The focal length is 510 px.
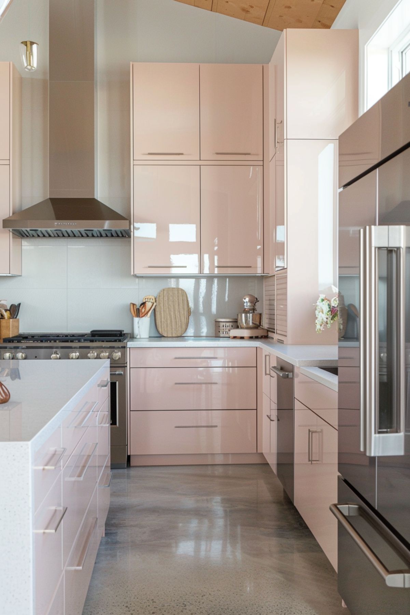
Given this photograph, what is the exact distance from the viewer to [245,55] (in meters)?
4.09

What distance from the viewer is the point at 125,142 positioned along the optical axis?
4.04 metres

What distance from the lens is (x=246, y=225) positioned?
146 inches

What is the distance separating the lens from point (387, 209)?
122cm

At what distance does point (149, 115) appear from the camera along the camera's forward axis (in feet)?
12.0

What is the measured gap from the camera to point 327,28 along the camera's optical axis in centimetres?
365

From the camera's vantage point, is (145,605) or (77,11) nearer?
(145,605)

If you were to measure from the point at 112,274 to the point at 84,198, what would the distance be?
644 mm

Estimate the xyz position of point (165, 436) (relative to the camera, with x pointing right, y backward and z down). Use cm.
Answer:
(-27, -348, 88)

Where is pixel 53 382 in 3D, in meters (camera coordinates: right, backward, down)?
(-0.50, -1.67, 0.25)

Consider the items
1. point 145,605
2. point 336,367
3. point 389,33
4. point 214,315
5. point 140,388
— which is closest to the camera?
point 145,605

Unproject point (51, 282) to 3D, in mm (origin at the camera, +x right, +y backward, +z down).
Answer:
(-1218, -4051, -198)

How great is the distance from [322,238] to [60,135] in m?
2.03

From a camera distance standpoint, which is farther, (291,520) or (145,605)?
(291,520)

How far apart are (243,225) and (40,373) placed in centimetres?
218

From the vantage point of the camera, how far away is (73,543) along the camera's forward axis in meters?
1.48

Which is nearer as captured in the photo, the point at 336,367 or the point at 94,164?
the point at 336,367

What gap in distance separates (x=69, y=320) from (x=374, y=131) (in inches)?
126

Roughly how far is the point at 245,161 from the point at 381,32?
1195mm

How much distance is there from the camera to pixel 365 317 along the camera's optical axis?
1.29m

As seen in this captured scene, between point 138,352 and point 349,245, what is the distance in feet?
7.33

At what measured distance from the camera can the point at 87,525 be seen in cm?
178

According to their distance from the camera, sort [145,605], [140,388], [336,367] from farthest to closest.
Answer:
[140,388] > [336,367] > [145,605]
